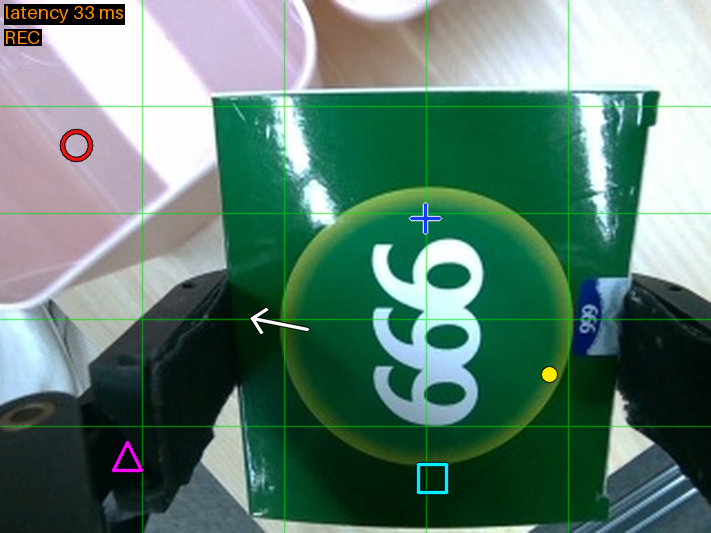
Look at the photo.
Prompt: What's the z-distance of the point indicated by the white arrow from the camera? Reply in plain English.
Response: It's roughly 90mm from the lens.

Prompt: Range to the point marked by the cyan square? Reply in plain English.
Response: Around 93mm.

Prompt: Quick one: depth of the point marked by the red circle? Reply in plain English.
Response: Looks like 296mm.

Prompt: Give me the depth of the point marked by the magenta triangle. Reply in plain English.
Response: That's 67mm.

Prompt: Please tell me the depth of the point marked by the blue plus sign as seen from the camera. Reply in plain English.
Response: 82mm.

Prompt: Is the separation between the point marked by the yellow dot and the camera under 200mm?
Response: Yep

